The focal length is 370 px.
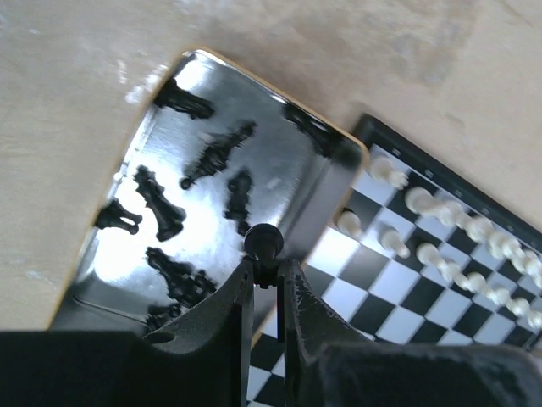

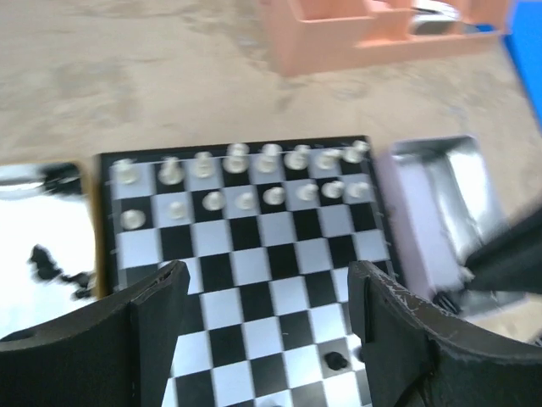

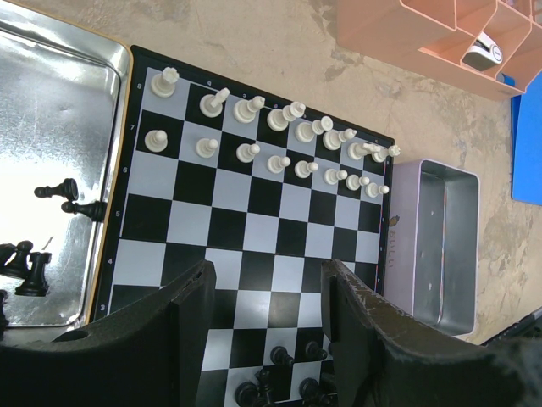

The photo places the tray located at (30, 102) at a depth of 0.250 m.
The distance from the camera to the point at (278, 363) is 0.312 m.
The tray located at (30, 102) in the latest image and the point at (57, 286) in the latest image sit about 0.124 m from each other.
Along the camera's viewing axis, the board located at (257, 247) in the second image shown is 0.347 m out.
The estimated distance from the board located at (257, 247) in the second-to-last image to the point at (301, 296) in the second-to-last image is 0.062 m.
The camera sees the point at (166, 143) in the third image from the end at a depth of 0.230 m.
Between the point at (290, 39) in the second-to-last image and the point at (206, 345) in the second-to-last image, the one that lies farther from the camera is the point at (290, 39) in the second-to-last image.
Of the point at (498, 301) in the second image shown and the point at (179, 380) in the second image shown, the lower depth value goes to the point at (179, 380) in the second image shown.
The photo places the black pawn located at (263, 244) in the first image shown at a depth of 0.156 m.
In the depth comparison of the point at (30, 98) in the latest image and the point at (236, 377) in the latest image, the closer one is the point at (30, 98) in the latest image.
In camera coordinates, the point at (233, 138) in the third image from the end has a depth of 0.236 m.
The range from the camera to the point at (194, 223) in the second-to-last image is 0.341 m.
